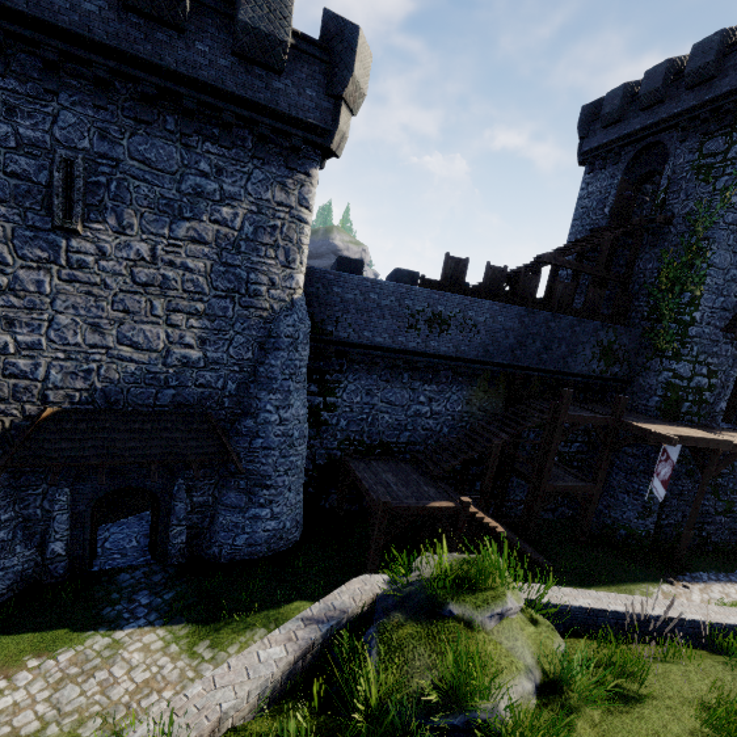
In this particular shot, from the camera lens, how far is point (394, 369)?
17.9 meters

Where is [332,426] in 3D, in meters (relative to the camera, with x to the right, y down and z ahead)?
(-1.55, 2.50, 17.63)

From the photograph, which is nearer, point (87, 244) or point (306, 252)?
point (87, 244)

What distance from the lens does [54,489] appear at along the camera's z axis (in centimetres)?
1168

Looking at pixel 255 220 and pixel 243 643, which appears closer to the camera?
pixel 243 643

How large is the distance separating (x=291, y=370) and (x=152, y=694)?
920 cm

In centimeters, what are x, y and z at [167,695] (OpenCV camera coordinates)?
(-464, 753, 919)

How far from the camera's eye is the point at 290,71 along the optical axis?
39.8 ft

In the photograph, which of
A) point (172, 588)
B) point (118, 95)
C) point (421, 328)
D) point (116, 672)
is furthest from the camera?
point (421, 328)

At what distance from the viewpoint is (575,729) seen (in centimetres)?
480

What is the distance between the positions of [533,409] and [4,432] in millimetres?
18104

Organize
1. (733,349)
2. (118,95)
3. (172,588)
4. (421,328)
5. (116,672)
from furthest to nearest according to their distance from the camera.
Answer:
(733,349), (421,328), (172,588), (118,95), (116,672)

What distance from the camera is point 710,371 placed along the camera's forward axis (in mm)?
20404

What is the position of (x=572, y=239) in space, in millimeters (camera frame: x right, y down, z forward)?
(13004, -8206, 27655)

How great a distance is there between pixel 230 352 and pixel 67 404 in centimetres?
466

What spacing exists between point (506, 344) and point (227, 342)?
12.2 m

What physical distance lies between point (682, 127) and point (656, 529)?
19175mm

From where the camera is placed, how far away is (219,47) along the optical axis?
11.2m

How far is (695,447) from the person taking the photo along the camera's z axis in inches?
729

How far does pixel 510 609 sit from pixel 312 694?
2825 millimetres

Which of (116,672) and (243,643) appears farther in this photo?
(243,643)

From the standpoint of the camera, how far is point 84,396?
11610 mm

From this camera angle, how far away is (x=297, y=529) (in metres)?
15.3
